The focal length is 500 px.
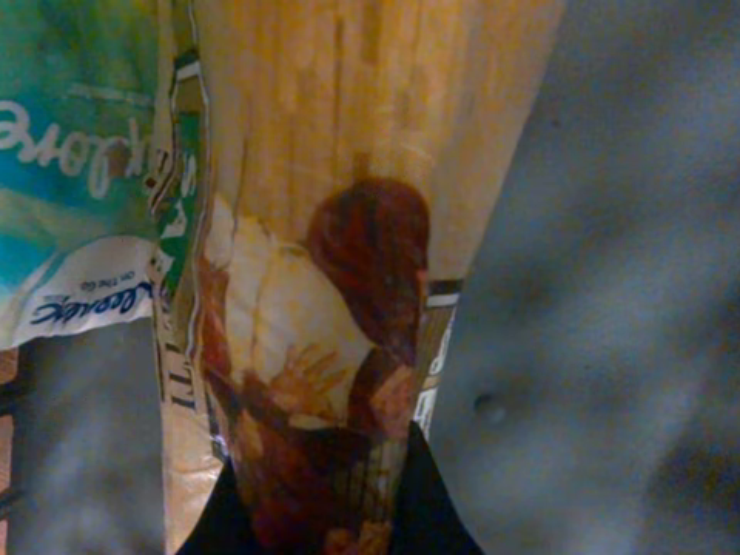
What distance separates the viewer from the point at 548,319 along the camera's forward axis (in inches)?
4.08

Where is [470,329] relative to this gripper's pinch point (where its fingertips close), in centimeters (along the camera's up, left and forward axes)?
(2.3, -2.9, 1.3)

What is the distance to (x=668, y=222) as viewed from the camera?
0.309ft

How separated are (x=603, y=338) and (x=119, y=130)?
0.334 ft

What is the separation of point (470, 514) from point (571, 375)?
42mm

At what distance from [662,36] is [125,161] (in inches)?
3.88

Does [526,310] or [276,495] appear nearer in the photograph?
[276,495]

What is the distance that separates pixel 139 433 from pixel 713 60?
160mm

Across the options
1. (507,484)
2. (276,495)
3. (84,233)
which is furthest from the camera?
(507,484)

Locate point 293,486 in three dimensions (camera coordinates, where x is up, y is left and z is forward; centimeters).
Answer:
(-2.6, 1.0, 6.2)

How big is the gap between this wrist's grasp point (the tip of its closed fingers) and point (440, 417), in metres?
0.031

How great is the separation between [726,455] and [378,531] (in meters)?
0.076

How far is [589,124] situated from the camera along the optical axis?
9.3 cm

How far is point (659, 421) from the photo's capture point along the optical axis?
0.103 meters

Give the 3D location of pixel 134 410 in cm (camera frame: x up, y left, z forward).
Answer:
(-3.9, 6.9, 14.1)

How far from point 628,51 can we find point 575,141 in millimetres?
16

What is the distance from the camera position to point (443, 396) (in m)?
0.114

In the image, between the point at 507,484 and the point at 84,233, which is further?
the point at 507,484

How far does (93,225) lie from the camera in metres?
0.093

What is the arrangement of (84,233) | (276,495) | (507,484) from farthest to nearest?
(507,484), (84,233), (276,495)

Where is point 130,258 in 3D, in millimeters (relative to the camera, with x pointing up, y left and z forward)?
(4, 50, 102)

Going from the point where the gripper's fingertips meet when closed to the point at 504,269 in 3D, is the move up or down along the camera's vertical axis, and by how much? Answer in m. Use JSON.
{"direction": "up", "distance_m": 0.036}

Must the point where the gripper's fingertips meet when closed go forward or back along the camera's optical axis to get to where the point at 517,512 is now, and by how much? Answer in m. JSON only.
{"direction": "forward", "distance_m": 0.020}

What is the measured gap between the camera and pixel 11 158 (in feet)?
0.261

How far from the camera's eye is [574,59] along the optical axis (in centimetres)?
9.2

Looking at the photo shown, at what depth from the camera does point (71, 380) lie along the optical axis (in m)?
0.139
